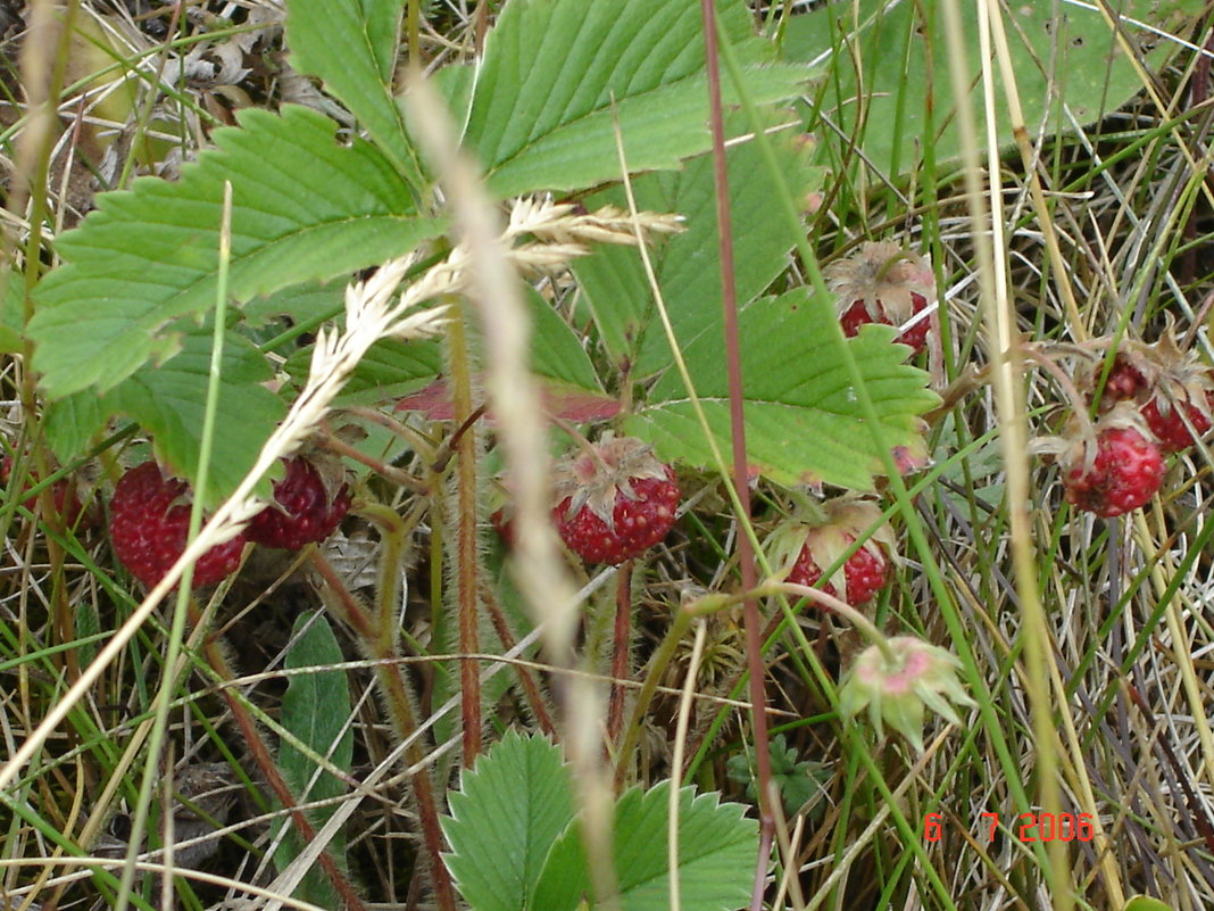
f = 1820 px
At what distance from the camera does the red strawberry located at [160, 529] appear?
18.4 cm
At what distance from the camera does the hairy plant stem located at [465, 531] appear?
19.2 cm
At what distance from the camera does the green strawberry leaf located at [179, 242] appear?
17.8 cm
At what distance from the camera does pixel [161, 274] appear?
17.7 cm
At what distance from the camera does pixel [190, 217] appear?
17.8 cm
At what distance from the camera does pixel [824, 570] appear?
19.7 cm
